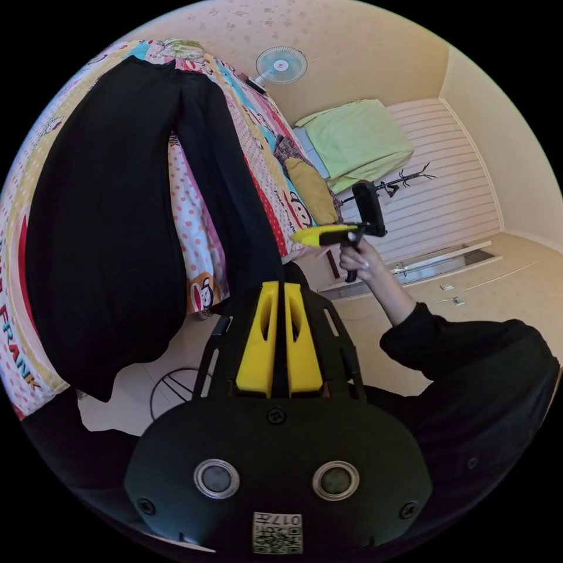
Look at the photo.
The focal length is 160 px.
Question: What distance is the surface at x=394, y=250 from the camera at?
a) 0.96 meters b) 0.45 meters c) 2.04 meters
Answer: c

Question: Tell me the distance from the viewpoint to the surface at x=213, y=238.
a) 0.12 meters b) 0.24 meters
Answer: b

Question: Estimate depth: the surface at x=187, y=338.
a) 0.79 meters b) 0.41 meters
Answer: a

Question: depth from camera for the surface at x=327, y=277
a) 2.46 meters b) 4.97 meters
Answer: a

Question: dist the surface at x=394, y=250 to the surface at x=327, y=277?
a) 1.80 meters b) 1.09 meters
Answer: b

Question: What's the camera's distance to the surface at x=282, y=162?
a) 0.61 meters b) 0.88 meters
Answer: a

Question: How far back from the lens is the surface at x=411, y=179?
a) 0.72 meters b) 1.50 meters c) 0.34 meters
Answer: b

